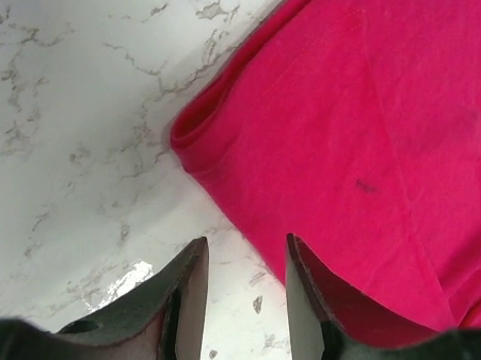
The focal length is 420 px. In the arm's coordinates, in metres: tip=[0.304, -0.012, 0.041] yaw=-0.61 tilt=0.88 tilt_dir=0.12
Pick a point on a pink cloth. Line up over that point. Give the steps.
Pink cloth: pixel (363, 128)
Spot straight below the gripper: (190, 222)
Offset right in the picture ≈ 0.112 m
Offset up in the picture ≈ 0.027 m
Picture right, in the arm's axes = (cos(yaw), sin(yaw)) = (cos(-0.61), sin(-0.61)) = (0.820, -0.573)
Picture up, in the arm's axes = (-sin(yaw), cos(yaw)) = (0.573, 0.820)
Move = offset right × picture right + offset up × picture up = 0.112 × (0.820, -0.573) + 0.027 × (0.573, 0.820) = (0.107, -0.042) m
Goal = tip + move = (0.304, -0.012) + (0.107, -0.042) = (0.411, -0.054) m
Distance to move = √(0.107² + (-0.042)²) = 0.115 m
Lined up already (within 0.02 m)? 0.115 ≥ 0.02, so no
